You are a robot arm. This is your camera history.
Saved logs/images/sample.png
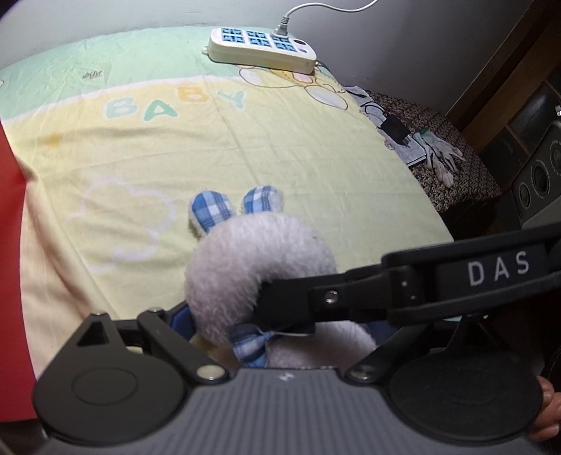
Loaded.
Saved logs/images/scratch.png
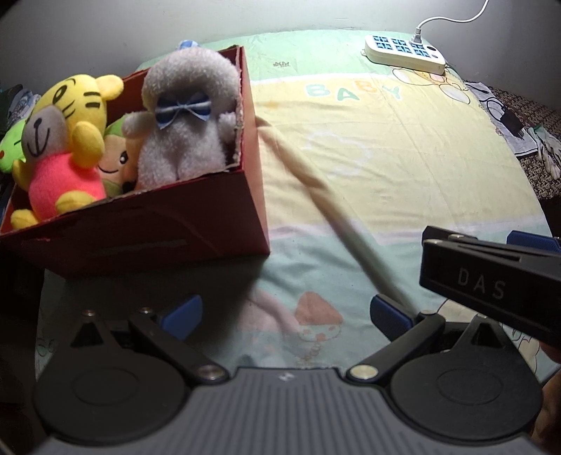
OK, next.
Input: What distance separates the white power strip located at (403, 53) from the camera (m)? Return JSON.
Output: {"estimate_m": 0.374}
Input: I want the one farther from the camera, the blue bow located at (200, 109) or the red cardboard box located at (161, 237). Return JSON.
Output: {"estimate": "red cardboard box"}
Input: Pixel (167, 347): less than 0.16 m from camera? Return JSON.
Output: {"estimate": true}
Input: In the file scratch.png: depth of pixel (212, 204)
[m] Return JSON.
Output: {"estimate_m": 0.165}
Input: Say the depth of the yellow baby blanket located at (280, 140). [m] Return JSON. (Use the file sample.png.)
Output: {"estimate_m": 0.249}
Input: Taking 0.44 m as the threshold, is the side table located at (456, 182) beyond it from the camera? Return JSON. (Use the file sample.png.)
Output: {"estimate": true}
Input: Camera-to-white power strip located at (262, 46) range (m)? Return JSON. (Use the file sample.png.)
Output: {"estimate_m": 0.301}
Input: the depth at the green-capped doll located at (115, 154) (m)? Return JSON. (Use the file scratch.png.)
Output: {"estimate_m": 0.210}
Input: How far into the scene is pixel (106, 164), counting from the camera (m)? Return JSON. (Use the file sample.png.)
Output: {"estimate_m": 0.172}
